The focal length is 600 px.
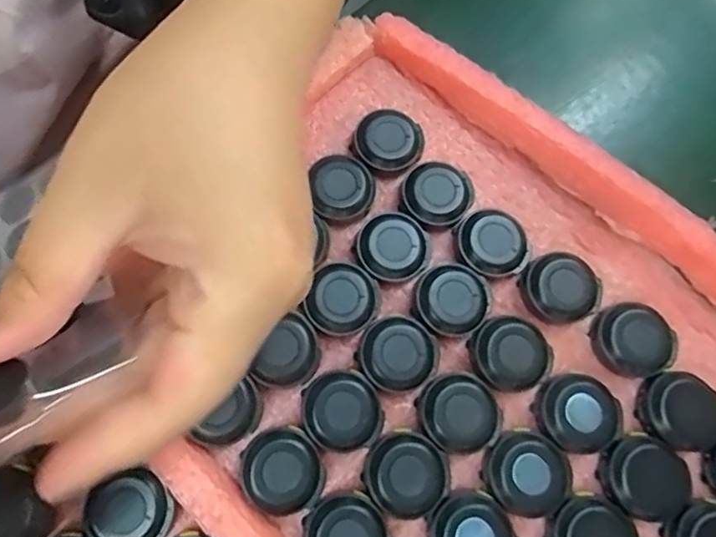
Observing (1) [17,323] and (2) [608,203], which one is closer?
(1) [17,323]

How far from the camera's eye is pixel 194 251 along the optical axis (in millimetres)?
140

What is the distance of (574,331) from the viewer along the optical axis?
0.852 ft

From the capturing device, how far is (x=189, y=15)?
6.38 inches

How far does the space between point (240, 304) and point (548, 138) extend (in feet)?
0.589

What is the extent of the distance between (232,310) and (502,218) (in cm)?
15.1

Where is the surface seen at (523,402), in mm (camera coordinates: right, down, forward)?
(65, 52, 250)

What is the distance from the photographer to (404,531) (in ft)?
0.775

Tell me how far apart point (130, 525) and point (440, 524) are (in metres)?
0.109

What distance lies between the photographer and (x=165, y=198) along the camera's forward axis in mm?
140

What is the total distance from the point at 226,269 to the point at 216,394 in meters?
0.031

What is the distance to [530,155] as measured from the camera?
0.893ft

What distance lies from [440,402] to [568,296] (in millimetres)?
69

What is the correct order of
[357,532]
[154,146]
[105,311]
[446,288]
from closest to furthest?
1. [154,146]
2. [105,311]
3. [357,532]
4. [446,288]

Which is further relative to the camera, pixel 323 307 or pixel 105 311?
pixel 323 307

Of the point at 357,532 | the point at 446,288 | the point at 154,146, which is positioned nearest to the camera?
the point at 154,146

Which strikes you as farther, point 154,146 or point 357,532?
point 357,532

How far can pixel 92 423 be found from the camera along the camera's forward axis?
0.151 m

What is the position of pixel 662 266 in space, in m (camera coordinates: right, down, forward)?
(0.132, -0.002, 0.269)

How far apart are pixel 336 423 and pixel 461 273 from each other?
0.257ft

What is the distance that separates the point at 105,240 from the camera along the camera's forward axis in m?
0.143

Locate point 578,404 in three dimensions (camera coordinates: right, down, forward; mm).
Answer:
(84, 50, 241)

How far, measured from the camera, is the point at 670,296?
26.6cm
